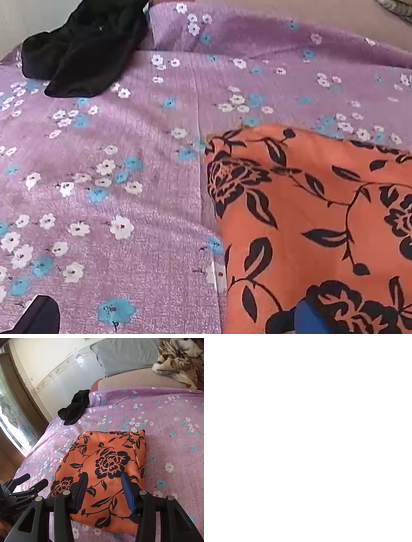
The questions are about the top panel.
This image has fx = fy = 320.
[request] what is distance between the crumpled black garment @ (x=88, y=40) and the purple flowered sheet @ (x=83, y=219)
In cm, please.
[reply] 41.0
[request] Does the purple flowered sheet @ (x=83, y=219) fall at a range of less than 13 cm from the camera?
[reply] No
[request] Is the crumpled black garment @ (x=88, y=40) more than 110 cm from where the picture was taken?
[reply] No
[request] is the camera less than 40 cm away from point (x=168, y=280)
[reply] Yes
[request] distance from camera to point (x=311, y=237), in cm?
[reply] 18.6
[request] How far is point (x=406, y=279) from where the picture was taken, in cm?
[reply] 16.3
[request] From this vantage point, how far off is point (x=390, y=274), in cm?
[reply] 16.9
[request] Not the pixel distance, the real one: how far is point (x=243, y=280) from point (x=222, y=320), in cm?
[reply] 5.7
